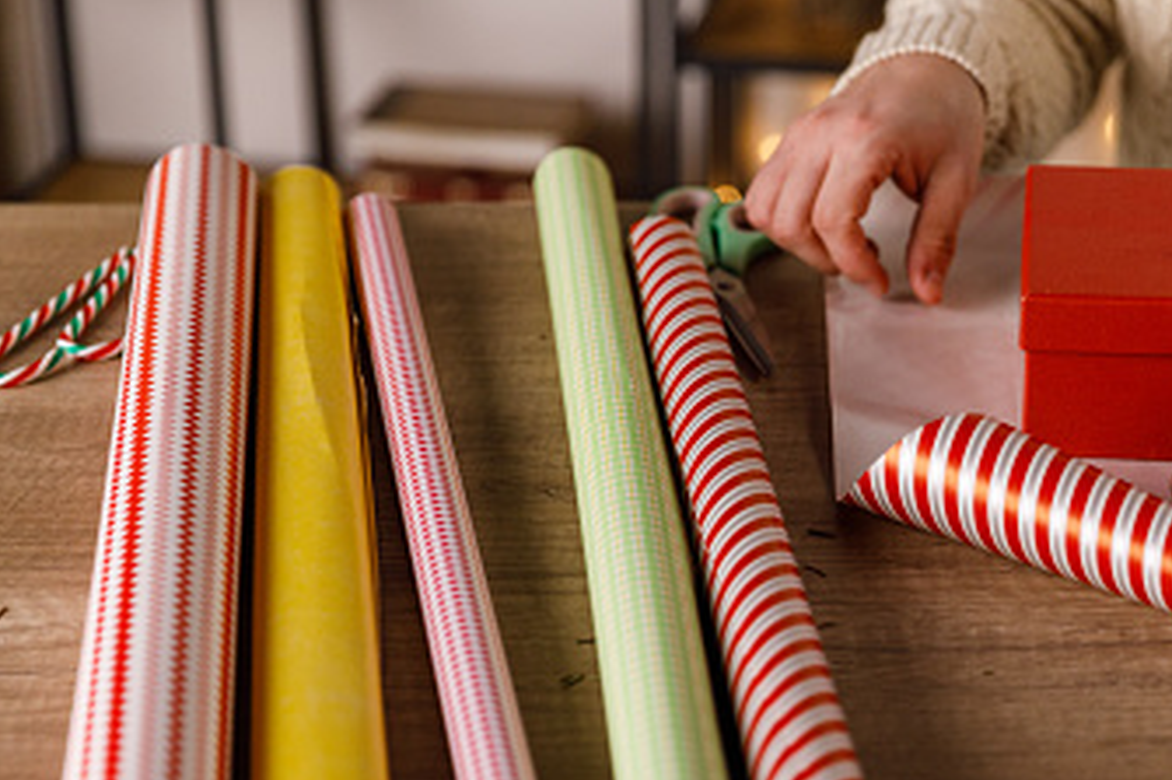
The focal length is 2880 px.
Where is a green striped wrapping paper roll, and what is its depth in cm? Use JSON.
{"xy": [648, 659], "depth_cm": 116.8}
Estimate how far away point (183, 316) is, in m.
1.387
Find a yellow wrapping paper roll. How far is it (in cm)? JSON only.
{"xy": [316, 694], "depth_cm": 114.3}
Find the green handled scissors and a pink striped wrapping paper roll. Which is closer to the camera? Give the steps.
Green handled scissors: at (725, 264), depth: about 158.4 cm
Pink striped wrapping paper roll: at (152, 687), depth: about 113.0 cm
Comparison: 113.0 < 158.4
Closer: pink striped wrapping paper roll
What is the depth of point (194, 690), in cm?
113.8
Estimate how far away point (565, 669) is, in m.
1.229
